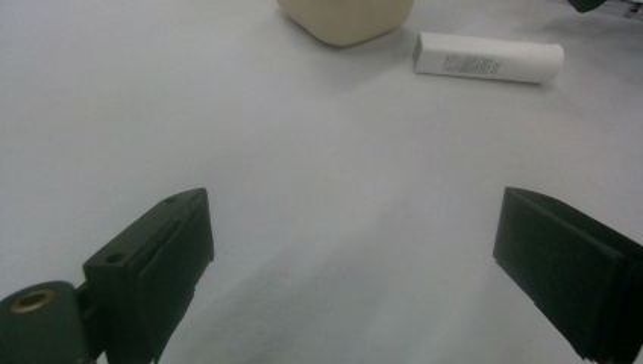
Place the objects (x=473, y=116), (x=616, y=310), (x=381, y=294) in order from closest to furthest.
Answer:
(x=616, y=310) < (x=381, y=294) < (x=473, y=116)

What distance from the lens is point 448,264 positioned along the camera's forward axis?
14.1 centimetres

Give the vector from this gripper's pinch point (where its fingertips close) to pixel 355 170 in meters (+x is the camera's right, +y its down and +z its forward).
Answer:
(0.007, -0.013, 0.054)

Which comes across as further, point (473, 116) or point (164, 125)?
point (473, 116)

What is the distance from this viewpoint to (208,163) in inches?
6.39

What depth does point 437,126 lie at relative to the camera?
0.190 m

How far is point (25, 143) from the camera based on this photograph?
0.161 m

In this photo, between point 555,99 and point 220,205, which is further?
point 555,99

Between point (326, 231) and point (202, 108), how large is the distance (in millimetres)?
101

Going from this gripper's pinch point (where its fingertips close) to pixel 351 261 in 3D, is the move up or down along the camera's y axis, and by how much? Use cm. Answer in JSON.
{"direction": "down", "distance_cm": 2.6}

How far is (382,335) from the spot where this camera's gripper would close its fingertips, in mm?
53

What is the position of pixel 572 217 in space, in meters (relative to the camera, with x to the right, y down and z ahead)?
(0.057, 0.008, 0.074)

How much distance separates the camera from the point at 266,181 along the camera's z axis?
0.521 feet

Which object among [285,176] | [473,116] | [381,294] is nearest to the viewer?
[381,294]

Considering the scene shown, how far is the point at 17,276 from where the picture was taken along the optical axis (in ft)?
0.408

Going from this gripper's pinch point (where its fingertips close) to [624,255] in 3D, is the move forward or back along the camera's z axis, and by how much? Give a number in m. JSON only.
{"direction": "back", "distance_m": 0.054}

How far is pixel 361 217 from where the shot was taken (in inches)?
5.96

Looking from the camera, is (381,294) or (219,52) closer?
(381,294)

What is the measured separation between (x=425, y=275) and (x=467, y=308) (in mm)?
20

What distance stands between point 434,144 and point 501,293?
82 mm

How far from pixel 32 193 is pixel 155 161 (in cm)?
5.2

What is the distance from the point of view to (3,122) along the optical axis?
167 mm

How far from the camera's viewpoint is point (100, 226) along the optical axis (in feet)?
0.455

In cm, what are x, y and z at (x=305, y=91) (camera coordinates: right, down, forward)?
(-1.0, -5.5, 19.9)

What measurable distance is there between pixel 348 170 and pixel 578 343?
0.114 m

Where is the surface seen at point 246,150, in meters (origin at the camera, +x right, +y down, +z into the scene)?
(-0.039, -0.016, 0.169)

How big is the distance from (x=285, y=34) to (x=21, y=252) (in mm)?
193
